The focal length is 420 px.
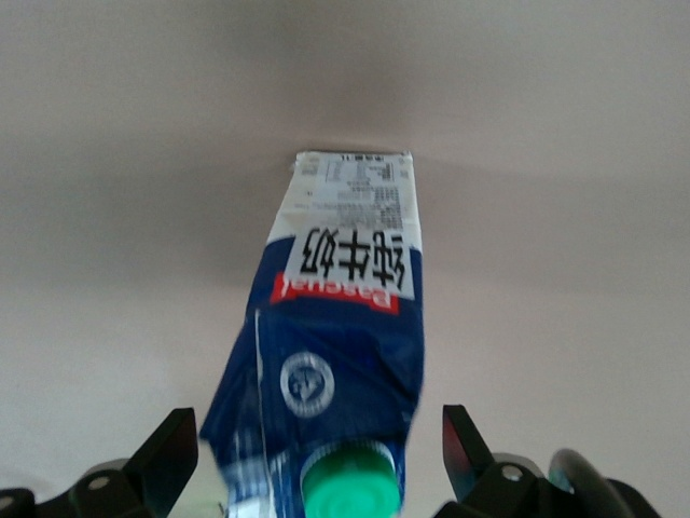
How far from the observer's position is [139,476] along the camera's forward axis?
11.2 centimetres

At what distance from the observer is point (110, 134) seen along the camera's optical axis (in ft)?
0.913

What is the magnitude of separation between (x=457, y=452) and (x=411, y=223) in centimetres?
10.1

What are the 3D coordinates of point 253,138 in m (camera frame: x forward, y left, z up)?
(0.273, 0.061, 0.080)

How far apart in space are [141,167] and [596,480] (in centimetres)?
30.4

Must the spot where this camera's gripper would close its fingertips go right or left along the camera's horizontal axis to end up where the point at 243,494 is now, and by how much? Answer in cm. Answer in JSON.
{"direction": "left", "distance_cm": 2.1}

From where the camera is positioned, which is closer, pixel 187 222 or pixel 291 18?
pixel 291 18

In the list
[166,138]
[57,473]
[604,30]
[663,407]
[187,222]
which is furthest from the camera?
[57,473]

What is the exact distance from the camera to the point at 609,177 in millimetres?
269

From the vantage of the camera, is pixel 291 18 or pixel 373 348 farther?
pixel 291 18

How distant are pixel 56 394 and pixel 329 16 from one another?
476 millimetres

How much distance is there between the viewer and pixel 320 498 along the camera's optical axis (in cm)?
12.3

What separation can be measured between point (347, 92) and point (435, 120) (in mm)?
56

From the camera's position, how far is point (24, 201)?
31.4 centimetres

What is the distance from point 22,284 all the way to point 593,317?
0.488 metres

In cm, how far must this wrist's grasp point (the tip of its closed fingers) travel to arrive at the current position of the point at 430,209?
17.4

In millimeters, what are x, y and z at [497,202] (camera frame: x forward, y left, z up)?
(285, -103, 40)

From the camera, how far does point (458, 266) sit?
12.51 inches

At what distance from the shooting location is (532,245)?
0.302 metres

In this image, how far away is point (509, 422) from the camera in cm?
42.1

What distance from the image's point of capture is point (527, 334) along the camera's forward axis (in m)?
0.351

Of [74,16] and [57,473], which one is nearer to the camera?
[74,16]

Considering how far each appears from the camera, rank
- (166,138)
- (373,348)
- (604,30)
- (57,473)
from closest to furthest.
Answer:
(373,348) < (604,30) < (166,138) < (57,473)

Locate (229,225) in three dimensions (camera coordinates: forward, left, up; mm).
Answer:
(312, 89, 27)

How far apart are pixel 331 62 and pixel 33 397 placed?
1.599 feet

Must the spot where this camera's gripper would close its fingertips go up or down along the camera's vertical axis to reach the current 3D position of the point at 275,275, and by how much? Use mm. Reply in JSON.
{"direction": "up", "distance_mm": 54}

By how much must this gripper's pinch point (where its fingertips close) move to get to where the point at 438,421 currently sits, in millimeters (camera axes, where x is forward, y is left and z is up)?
(266, -104, -106)
